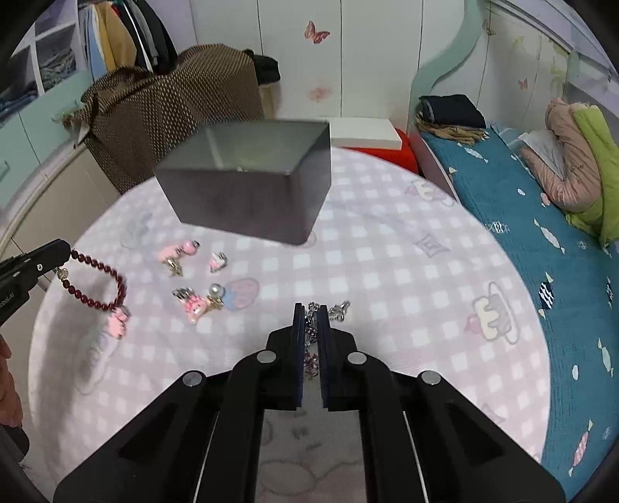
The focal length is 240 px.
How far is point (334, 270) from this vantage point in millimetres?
173

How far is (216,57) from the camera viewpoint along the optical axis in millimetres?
547

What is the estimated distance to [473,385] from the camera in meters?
0.107

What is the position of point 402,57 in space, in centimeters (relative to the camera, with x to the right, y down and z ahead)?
(46.2, -96.2, 82.0)

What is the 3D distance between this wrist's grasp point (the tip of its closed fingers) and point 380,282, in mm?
62

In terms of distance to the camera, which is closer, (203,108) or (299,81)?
(203,108)

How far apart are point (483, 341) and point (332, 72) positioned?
1268 mm

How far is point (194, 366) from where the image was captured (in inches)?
5.22

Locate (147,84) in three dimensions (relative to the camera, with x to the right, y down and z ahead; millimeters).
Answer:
(-425, -441, 403)

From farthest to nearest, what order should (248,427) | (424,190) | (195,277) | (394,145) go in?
1. (394,145)
2. (424,190)
3. (195,277)
4. (248,427)

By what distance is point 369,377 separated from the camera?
0.062 metres

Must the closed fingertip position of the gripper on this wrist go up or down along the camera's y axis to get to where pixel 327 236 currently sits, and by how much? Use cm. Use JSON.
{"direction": "up", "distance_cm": 4.9}

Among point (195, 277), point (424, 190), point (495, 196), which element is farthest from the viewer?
point (495, 196)

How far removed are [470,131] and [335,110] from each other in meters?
0.709

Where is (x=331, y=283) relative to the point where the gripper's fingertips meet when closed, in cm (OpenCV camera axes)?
(1.5, -1.5, 3.8)

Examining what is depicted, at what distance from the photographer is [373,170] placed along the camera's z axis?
0.822ft

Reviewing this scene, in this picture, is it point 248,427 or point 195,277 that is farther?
point 195,277

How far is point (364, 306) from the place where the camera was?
0.153 meters

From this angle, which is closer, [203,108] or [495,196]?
[203,108]

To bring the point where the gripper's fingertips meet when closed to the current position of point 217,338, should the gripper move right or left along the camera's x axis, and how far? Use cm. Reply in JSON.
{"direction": "left", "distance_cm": 6.3}

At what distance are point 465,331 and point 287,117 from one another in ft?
4.361

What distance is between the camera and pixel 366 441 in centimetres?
4.3

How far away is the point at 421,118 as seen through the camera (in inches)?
36.47

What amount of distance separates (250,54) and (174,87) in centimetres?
50.0

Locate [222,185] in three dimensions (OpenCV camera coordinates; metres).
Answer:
(-0.063, -0.048, 0.162)

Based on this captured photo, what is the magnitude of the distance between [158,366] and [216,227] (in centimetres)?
13.1

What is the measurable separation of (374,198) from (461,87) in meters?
1.283
